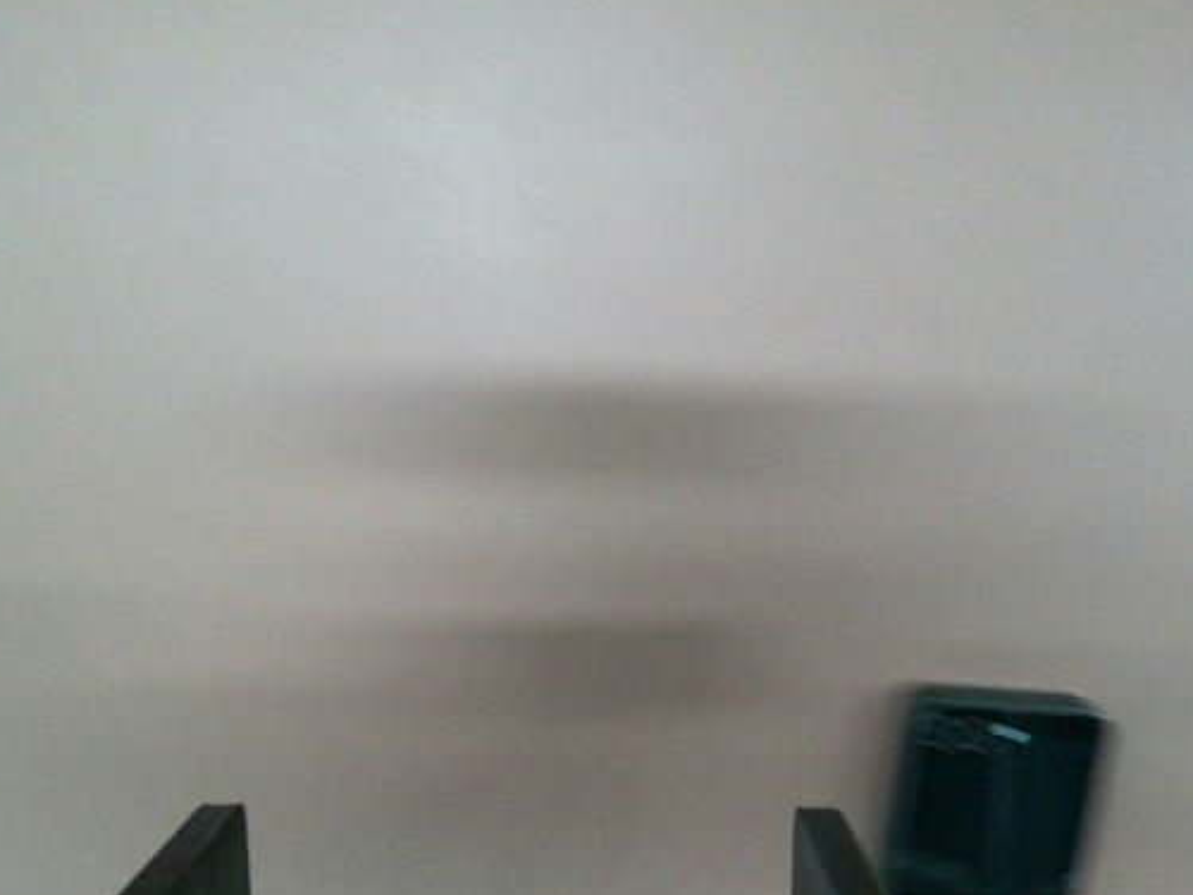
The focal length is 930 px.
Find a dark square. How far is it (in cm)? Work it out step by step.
Position in the image: (996, 798)
Edge pixels: (892, 790), (1089, 815)
Size in the image = √((1089 − 892)² + (815 − 790)²) = 199 px
True size ≈ 6.9 cm
Distance from the camera = focal length × true size ÷ size in the image = 930 × 6.9 ÷ 199 = 32.2 cm
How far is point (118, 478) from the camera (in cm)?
30.4
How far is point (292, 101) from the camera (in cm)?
28.0
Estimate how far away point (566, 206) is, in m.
0.287
